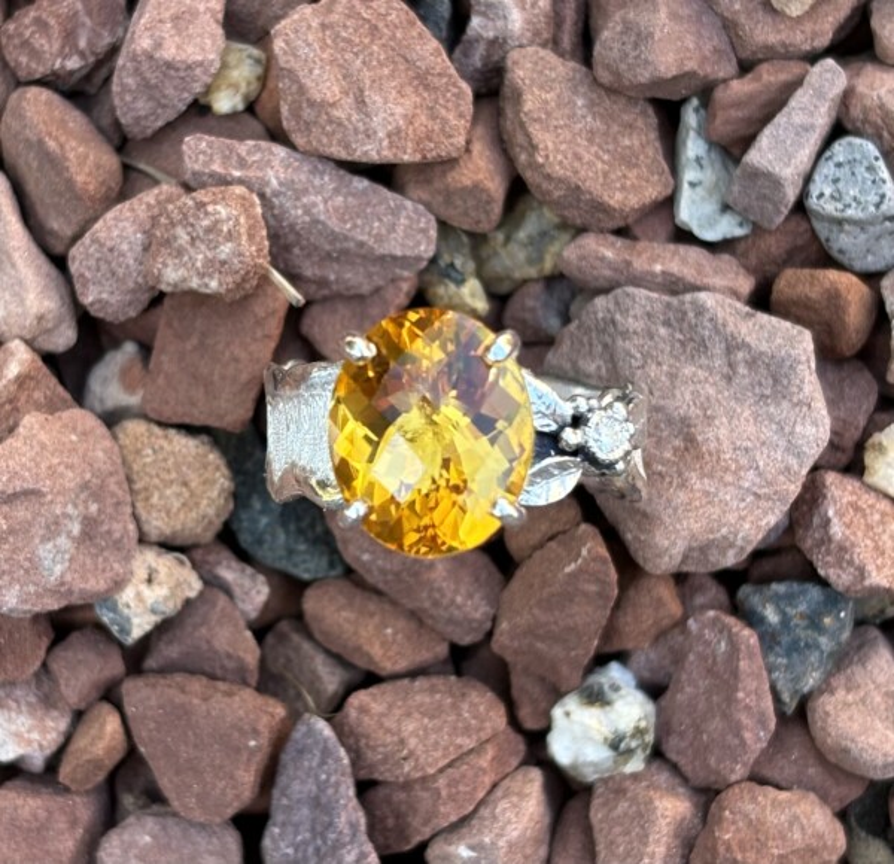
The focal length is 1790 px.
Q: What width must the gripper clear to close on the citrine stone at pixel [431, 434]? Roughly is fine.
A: around 1 centimeter
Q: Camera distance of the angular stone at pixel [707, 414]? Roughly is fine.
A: around 11 centimeters
